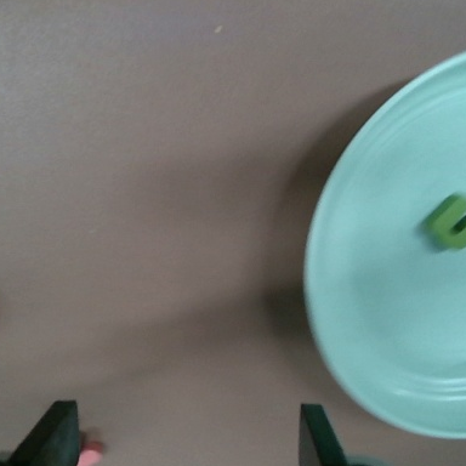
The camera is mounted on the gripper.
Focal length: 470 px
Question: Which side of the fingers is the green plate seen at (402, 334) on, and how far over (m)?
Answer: 0.109 meters right

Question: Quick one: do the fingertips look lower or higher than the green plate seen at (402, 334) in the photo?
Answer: Lower

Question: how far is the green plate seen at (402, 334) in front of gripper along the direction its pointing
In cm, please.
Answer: Around 9.0 centimeters

